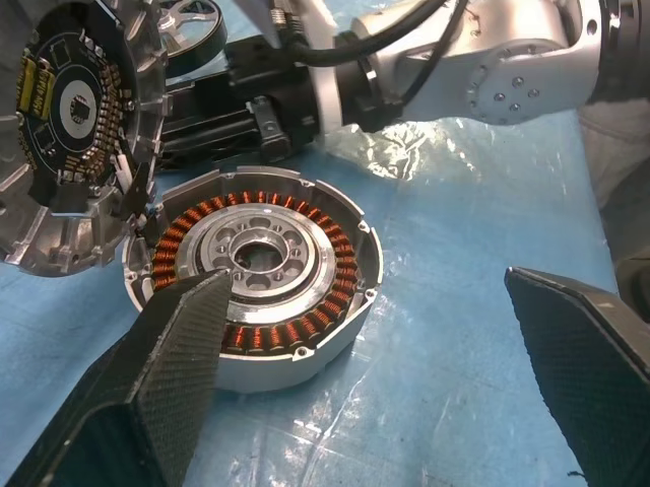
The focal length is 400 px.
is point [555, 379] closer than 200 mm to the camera yep
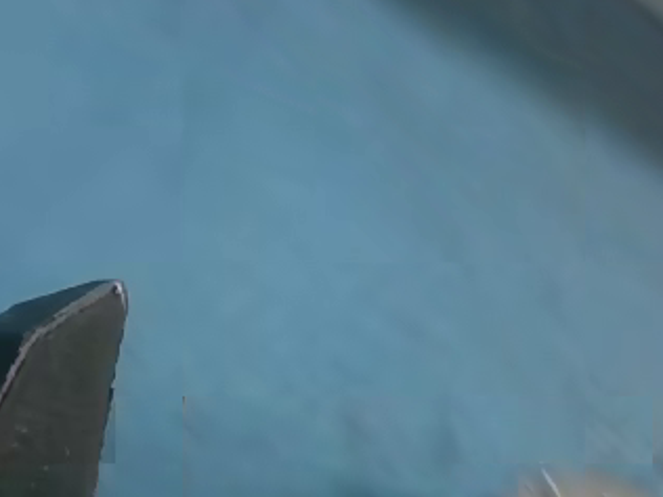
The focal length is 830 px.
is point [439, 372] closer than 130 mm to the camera nope
